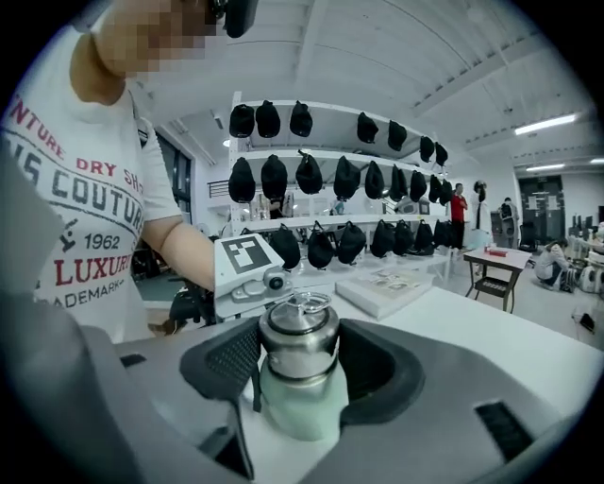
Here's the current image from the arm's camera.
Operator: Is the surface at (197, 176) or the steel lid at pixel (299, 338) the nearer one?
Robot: The steel lid at pixel (299, 338) is in front.
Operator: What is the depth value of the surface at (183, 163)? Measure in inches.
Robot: I'd say 163.8 in.
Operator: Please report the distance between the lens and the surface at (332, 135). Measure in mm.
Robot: Looks like 1100 mm.
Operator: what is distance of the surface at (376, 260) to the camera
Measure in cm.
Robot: Maybe 112.7 cm.
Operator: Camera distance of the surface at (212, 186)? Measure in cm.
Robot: 575.8 cm, roughly.
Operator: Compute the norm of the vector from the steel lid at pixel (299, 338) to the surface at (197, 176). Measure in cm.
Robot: Estimated: 709.8 cm.
